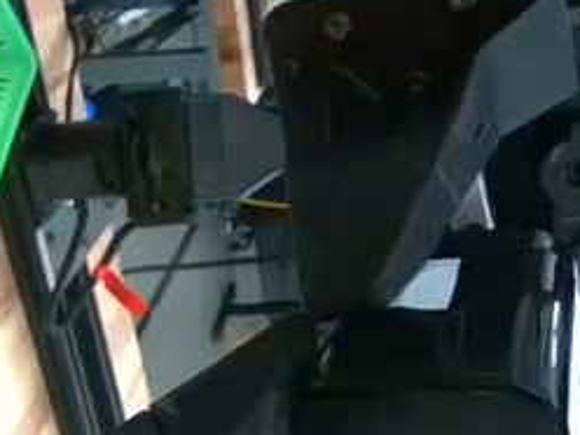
the camera and pixel (54, 405) more than 30 centimeters apart? Write 1 for yes and 0 for no.
Answer: 1
the camera and pixel (134, 136) more than 100 centimeters apart? Write 1 for yes and 0 for no.
Answer: 0
the camera and pixel (356, 97) more than 30 centimeters apart? Write 1 for yes and 0 for no.
Answer: 0
